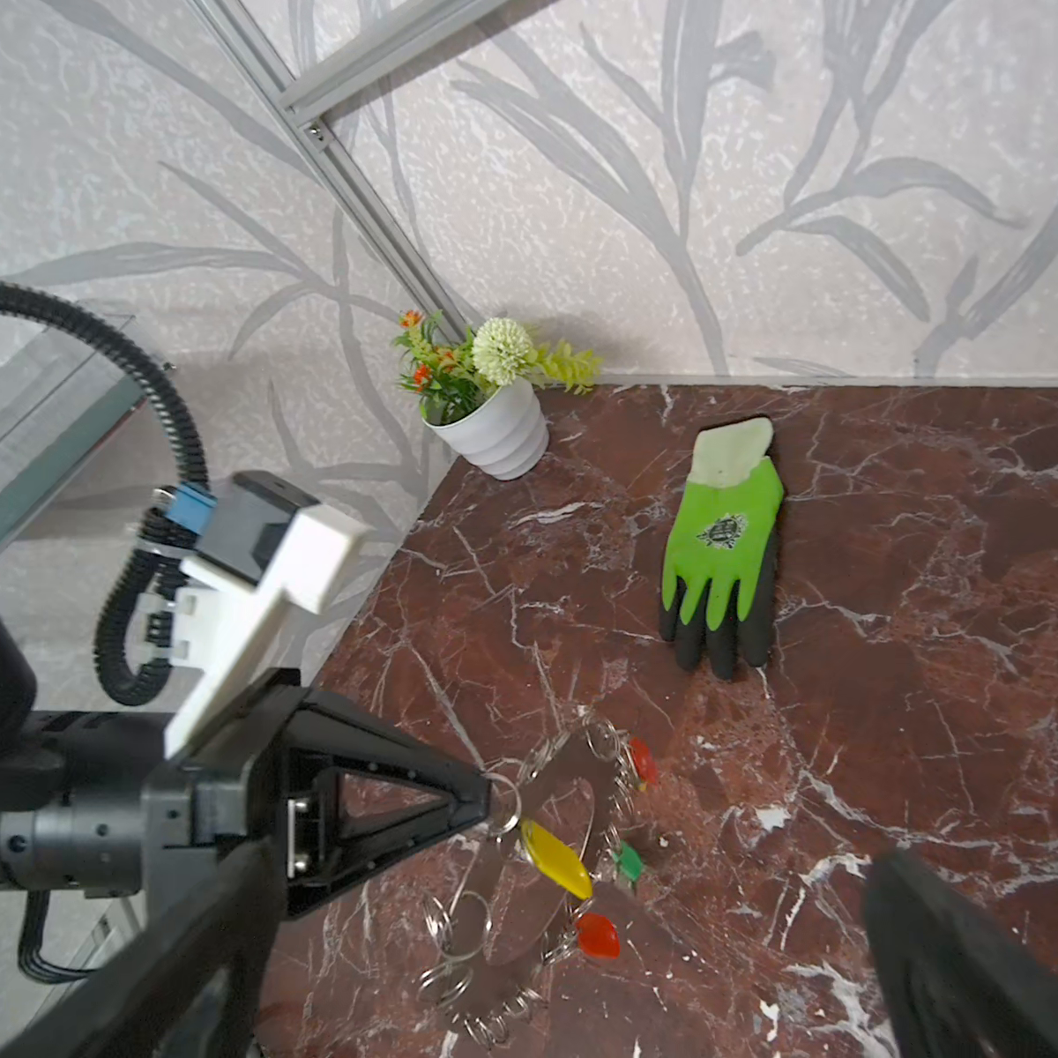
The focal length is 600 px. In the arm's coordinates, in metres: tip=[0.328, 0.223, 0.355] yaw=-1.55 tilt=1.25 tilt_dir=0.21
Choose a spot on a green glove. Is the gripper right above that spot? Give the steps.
Green glove: at (722, 545)
Spot straight below the gripper: (868, 1033)
Offset right in the picture ≈ -0.014 m
Offset up in the picture ≈ 0.308 m
Picture right, in the arm's axes = (cos(yaw), sin(yaw)) = (cos(-1.55), sin(-1.55)) = (0.021, -1.000)
Picture up, in the arm's axes = (-sin(yaw), cos(yaw)) = (1.000, 0.021)
Move = offset right × picture right + offset up × picture up = -0.014 × (0.021, -1.000) + 0.308 × (1.000, 0.021) = (0.308, 0.020) m
Target = tip + move = (0.328, 0.223) + (0.308, 0.020) = (0.636, 0.243) m
Length of the move = √(0.308² + 0.020²) = 0.309 m
Lined up (within 0.02 m)? 0.309 ≥ 0.02, so no
